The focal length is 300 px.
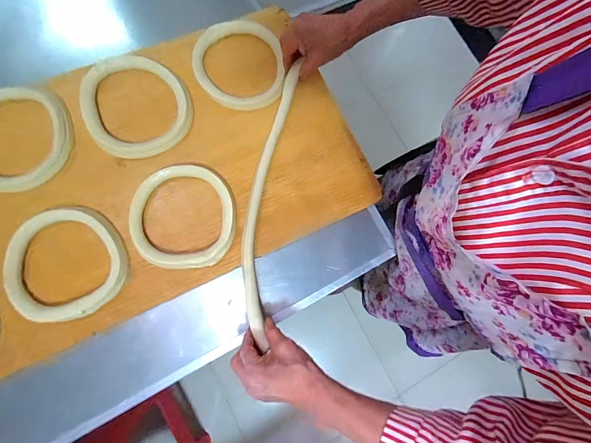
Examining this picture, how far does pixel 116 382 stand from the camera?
1.449 ft

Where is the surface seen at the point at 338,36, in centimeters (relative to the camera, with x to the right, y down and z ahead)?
(6.3, -26.9, 42.0)

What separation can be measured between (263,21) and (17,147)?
0.471m

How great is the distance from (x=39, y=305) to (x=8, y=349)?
7.9cm

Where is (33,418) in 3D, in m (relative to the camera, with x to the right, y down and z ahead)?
(-0.352, 0.266, 0.424)

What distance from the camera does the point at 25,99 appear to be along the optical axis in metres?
0.503

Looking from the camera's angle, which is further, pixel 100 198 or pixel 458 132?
pixel 100 198

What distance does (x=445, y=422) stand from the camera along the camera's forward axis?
0.998 ft

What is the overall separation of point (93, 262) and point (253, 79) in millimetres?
393

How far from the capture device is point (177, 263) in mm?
451

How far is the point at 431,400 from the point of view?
1.212m

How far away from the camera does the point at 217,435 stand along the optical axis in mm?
1215

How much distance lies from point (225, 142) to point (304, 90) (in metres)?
0.165

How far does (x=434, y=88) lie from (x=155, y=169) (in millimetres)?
1376

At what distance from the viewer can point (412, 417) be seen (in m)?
0.310

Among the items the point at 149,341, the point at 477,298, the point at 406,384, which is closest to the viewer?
the point at 477,298

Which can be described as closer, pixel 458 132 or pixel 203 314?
pixel 458 132

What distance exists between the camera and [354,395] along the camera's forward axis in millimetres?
341

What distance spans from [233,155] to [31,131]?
337 millimetres

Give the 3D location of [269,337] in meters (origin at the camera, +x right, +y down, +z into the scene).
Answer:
(-0.034, 0.155, 0.403)

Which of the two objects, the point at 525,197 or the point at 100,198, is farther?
the point at 100,198

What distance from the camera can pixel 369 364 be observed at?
1.305m

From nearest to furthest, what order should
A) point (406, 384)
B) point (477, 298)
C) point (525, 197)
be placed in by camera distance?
1. point (525, 197)
2. point (477, 298)
3. point (406, 384)
